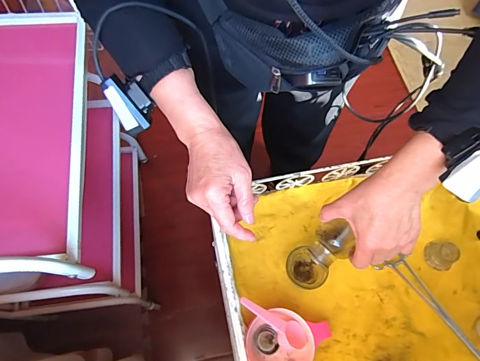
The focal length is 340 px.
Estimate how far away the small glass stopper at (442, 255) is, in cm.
52.0
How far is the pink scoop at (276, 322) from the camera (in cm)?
44.4
